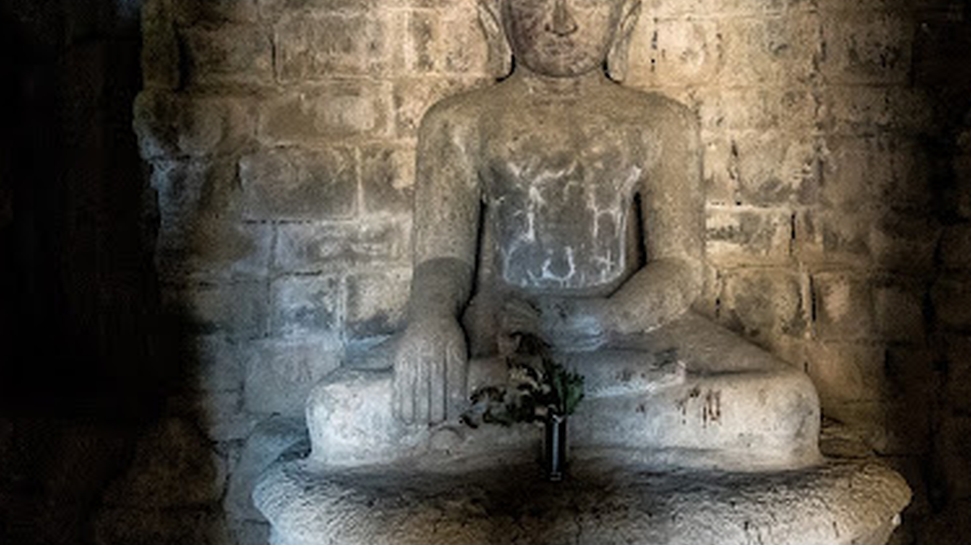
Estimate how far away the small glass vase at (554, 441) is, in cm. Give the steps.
Edge pixels: (554, 411), (554, 481)
True span ≈ 18.3 cm
Span in pixels = 481 − 411 = 70 px
Focal length ≈ 980 px
Distance from the camera = focal length × true span / span in pixels = 980 × 18.3 / 70 = 256.2 cm
